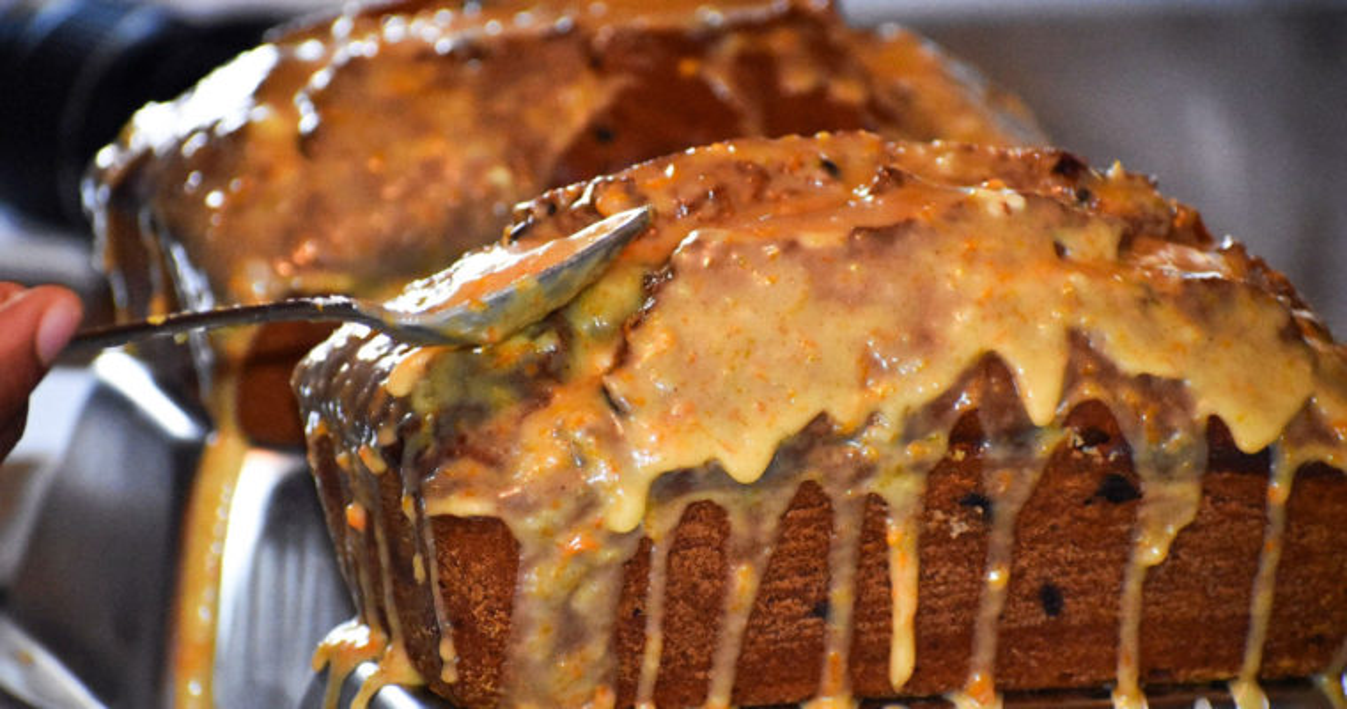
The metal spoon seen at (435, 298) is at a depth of 52.4 centimeters.
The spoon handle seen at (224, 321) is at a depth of 53.7 centimeters.
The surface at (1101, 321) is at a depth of 52.7 centimeters.
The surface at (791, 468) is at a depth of 52.3 centimeters.
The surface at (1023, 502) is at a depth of 53.8 centimeters.
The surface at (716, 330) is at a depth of 51.7 centimeters.
